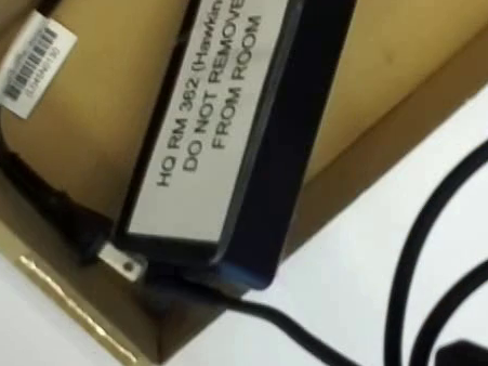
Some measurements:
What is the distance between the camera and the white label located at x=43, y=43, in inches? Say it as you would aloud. Twelve inches.
